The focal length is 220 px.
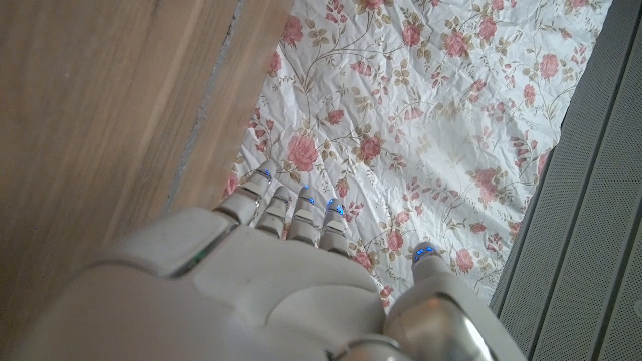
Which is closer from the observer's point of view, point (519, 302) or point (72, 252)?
point (72, 252)

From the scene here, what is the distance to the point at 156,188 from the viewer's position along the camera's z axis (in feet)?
0.760

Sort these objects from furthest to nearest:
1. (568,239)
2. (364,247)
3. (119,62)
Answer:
(568,239) → (364,247) → (119,62)

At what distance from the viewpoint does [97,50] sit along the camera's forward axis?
12.3 cm

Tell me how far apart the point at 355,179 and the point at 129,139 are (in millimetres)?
467

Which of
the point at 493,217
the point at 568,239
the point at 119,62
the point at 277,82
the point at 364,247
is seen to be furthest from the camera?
the point at 568,239

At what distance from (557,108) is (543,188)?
85.7 cm

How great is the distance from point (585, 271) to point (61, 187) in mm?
1714

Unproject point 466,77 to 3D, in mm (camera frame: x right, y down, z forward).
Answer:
(369, -266, 584)

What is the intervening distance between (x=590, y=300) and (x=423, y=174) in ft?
3.803

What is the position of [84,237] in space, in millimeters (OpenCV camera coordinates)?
(-172, 32, 161)

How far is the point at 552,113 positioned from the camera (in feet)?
2.150

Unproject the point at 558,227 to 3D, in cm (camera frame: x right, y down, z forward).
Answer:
(122.6, 18.7, 118.1)

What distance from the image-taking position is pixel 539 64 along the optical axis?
0.623 metres

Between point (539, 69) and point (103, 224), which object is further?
point (539, 69)

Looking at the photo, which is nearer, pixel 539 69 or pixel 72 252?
pixel 72 252

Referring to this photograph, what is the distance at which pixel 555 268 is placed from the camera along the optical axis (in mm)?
1146

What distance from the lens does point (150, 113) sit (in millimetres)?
183

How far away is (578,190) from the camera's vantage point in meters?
1.157

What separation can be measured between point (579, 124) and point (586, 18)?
859 mm

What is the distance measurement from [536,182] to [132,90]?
0.900 metres

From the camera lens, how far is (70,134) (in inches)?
4.93

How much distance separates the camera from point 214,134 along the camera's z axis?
336 mm
